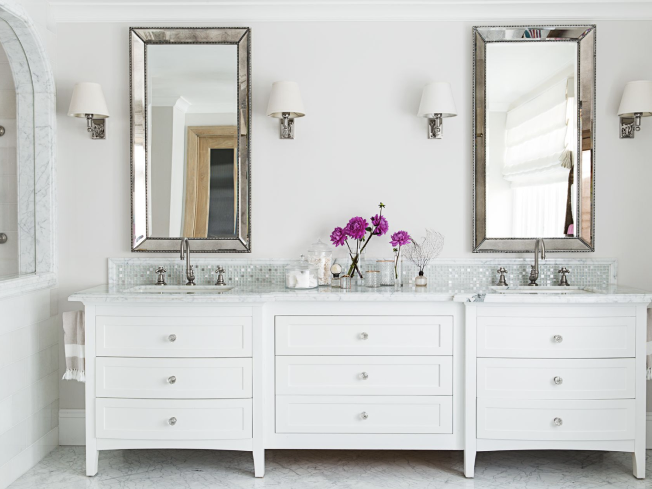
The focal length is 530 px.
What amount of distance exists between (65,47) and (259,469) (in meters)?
2.39

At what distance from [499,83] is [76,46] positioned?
89.1 inches

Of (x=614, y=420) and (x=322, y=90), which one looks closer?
(x=614, y=420)

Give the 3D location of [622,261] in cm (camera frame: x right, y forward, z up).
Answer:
(158, 282, -9)

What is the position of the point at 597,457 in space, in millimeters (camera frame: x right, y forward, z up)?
(1373, 2672, -1076)

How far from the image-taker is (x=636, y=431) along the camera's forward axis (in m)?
2.38

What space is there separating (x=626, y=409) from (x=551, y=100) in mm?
1564

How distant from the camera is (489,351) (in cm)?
239

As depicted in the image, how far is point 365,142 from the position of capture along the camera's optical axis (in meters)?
2.83

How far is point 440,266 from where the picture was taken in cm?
282

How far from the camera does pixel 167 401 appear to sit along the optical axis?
238cm

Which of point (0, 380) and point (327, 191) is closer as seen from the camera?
point (0, 380)

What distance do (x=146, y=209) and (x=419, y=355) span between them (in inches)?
63.3

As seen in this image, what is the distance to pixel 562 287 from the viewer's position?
270 cm

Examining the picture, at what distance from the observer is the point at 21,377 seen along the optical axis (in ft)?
8.19

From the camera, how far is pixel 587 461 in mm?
2627

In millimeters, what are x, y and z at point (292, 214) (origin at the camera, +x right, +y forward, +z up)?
(-179, 2841, 160)

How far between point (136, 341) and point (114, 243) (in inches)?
28.0

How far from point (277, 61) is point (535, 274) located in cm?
175

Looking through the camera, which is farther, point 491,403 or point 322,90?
point 322,90

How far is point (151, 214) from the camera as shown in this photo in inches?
111
